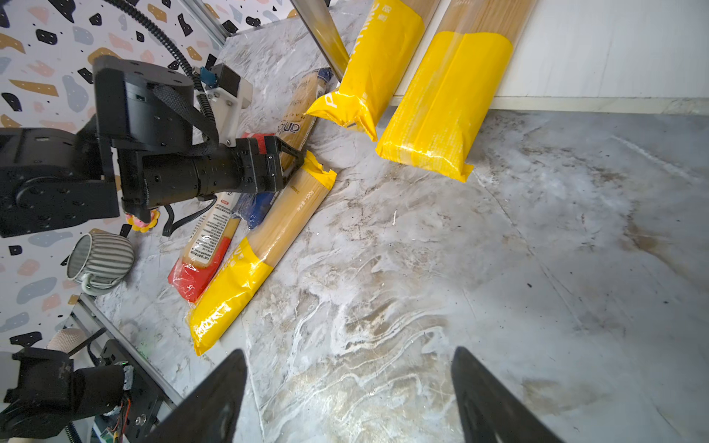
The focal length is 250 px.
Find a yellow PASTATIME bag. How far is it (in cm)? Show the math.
Position in the image: (439, 116)
Opposite edges: (421, 167), (467, 34)
Span in pixels = √((467 − 421)² + (167 − 34)²) = 141 px
Actual span ≈ 12.9 cm
Distance = focal length × actual span / span in pixels = 250 × 12.9 / 141 = 22.9 cm
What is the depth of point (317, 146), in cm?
40.6
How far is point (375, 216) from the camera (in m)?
0.319
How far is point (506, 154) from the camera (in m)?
0.275
